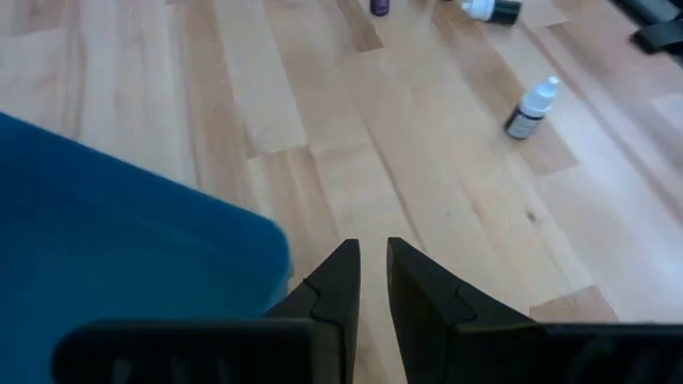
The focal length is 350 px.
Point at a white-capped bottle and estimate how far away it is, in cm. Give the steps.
Position in the image: (529, 112)
Opposite edges: (511, 136), (556, 77)
Apparent size = sqrt((556 - 511)^2 + (136 - 77)^2) = 74 px
Actual size: about 4.7 cm
Depth = focal length * actual size / apparent size = 350 * 4.7 / 74 = 22.2 cm
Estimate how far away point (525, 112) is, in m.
0.23
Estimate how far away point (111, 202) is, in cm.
20.9
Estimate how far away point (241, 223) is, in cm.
15.3
